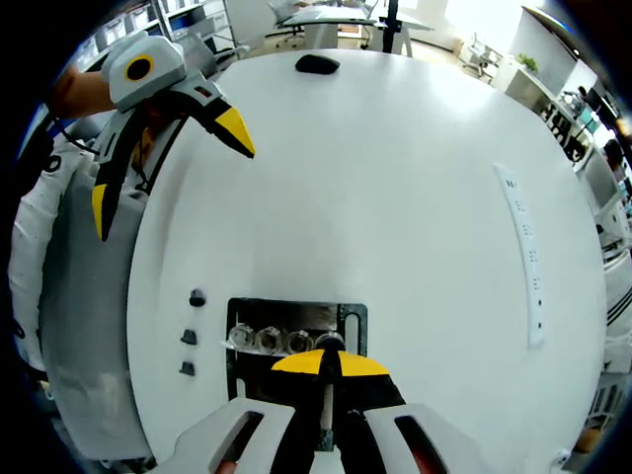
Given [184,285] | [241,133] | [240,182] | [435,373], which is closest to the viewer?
[241,133]

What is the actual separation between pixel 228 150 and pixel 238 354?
0.267 metres

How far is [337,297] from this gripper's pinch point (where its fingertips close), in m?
0.074

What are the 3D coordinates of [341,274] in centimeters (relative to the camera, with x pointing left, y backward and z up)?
(-1.5, -20.3, -2.2)

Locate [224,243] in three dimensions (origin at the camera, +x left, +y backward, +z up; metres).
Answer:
(0.113, -0.214, 0.009)

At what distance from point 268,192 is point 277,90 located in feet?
0.810

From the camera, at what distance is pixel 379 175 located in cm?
23.7

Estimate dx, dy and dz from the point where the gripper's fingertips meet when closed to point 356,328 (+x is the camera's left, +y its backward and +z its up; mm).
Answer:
(-25, -60, -10)

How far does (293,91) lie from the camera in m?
0.299

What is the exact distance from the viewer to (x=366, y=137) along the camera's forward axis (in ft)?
0.841

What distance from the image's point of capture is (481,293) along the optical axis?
0.192 meters

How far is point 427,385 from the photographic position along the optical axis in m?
0.167

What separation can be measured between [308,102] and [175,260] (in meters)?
0.313

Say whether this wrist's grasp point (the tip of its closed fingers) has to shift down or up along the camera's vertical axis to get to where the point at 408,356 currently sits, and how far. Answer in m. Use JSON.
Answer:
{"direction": "down", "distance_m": 0.043}

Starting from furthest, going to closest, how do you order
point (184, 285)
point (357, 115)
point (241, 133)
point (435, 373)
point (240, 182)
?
1. point (357, 115)
2. point (240, 182)
3. point (184, 285)
4. point (435, 373)
5. point (241, 133)

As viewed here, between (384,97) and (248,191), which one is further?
(384,97)

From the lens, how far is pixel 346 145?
0.824 feet

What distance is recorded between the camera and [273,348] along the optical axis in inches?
5.47

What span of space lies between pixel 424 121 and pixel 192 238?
1.268 ft

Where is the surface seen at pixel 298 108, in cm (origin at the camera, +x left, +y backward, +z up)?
(4.4, -28.0, 23.2)

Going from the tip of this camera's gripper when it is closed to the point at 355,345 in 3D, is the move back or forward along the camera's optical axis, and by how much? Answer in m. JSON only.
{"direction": "forward", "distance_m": 0.055}

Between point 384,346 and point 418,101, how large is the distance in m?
0.409

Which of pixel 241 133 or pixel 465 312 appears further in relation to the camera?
pixel 465 312

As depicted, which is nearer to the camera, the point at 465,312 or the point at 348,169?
the point at 465,312

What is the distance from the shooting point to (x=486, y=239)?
21.2cm

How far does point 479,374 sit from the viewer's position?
0.164 meters

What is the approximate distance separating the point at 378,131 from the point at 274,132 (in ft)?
0.497
